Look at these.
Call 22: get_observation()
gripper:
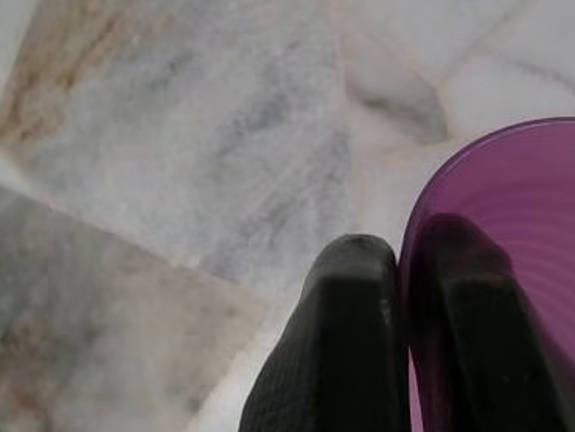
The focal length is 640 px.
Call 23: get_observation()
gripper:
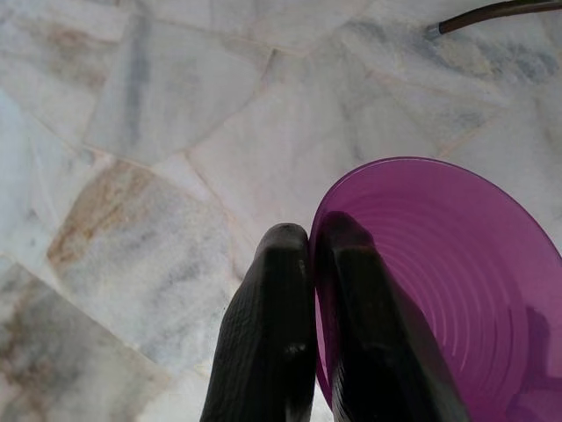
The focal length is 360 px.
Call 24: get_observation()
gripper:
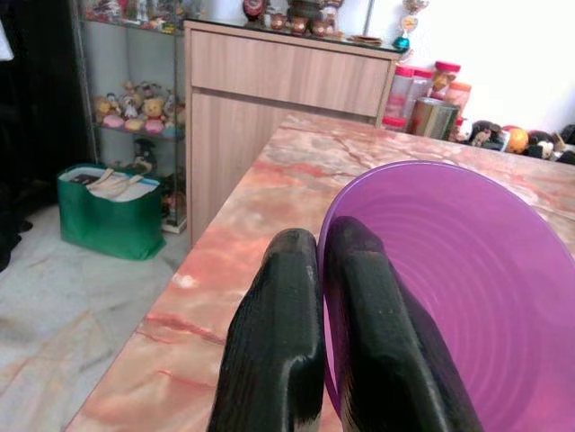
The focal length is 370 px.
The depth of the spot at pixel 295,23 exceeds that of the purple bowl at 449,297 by 0.924 meters.
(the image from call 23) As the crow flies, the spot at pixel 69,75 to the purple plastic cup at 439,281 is 0.983 meters.
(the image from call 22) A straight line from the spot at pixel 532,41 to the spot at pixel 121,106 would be 0.470 meters long.
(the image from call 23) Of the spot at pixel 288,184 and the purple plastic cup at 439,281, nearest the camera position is the purple plastic cup at 439,281.
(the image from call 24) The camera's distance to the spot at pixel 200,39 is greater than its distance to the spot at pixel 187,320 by 0.718 meters.
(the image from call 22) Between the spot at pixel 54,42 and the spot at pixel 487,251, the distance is 0.808 meters.
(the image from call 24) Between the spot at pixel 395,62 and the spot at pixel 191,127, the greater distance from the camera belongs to the spot at pixel 191,127.
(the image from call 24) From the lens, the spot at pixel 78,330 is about 1.117 meters away.
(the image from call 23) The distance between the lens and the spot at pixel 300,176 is 0.709 meters.
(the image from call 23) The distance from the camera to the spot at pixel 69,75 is 0.851 meters.
